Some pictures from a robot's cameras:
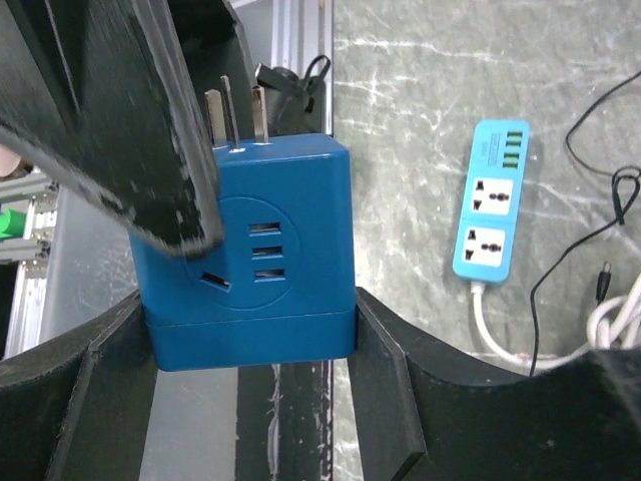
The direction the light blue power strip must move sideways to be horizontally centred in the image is left.
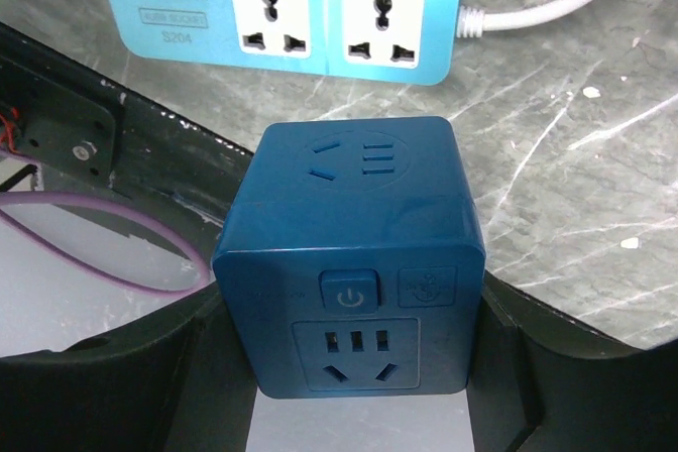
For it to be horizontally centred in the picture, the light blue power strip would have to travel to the right.
